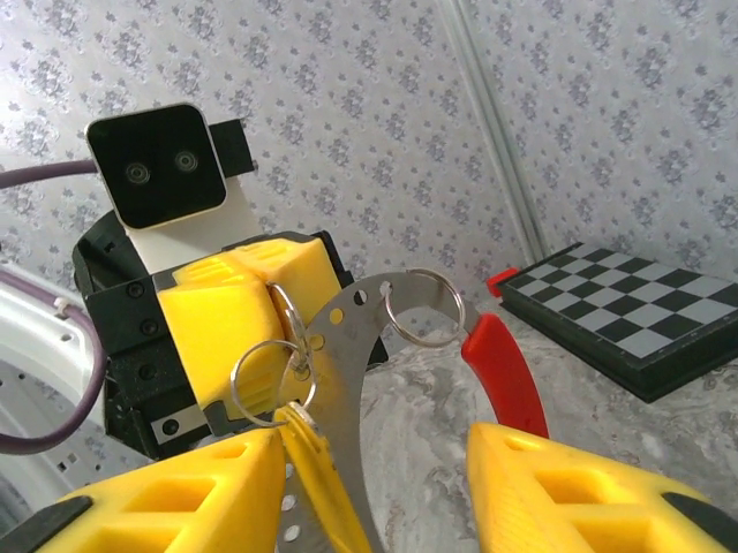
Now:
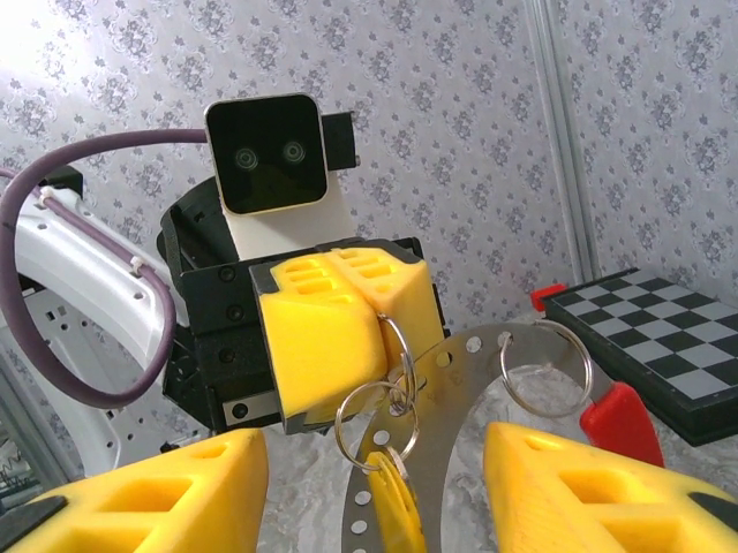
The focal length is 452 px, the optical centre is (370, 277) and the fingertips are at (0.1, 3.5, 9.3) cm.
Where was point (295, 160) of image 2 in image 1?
[189, 169]
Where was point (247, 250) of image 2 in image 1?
[154, 264]
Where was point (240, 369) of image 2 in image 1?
[163, 383]
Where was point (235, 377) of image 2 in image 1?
[159, 392]
